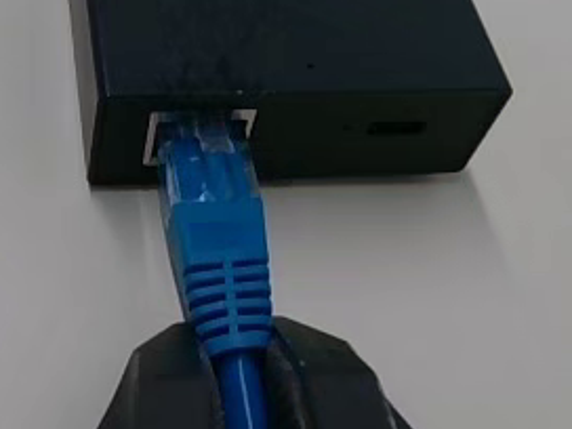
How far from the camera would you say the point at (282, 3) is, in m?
About 0.12 metres.
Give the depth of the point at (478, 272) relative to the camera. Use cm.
About 13 centimetres.
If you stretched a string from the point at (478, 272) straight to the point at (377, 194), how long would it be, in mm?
About 19 millimetres.
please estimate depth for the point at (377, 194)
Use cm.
About 13 centimetres.
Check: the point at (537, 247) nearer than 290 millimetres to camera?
Yes.
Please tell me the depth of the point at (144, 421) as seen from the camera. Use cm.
About 7 centimetres.
